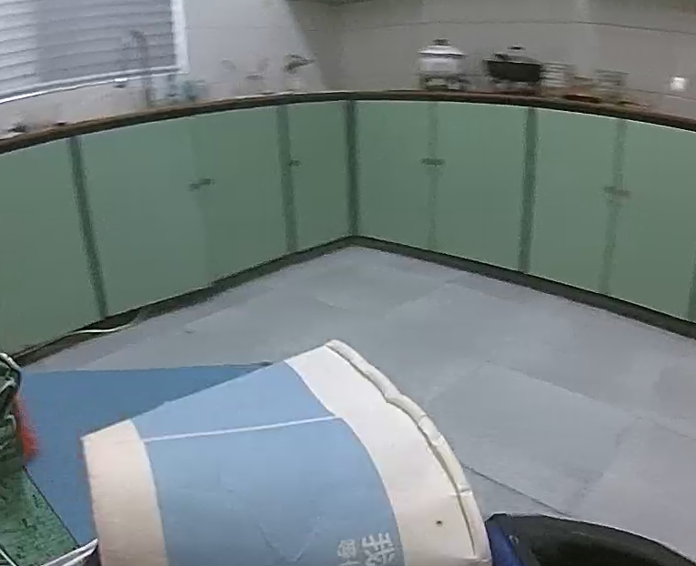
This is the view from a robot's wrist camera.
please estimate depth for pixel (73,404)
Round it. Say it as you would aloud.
fifty-two centimetres
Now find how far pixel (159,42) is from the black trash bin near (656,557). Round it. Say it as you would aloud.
two hundred seventy centimetres
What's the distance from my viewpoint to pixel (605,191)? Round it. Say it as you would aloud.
one hundred ninety centimetres
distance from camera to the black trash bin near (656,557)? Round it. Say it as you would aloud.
twenty-nine centimetres
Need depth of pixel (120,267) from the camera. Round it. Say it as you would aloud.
one hundred ninety-two centimetres
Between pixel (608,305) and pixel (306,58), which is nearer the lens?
pixel (608,305)
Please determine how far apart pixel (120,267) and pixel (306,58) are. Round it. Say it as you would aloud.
one hundred seventy-seven centimetres
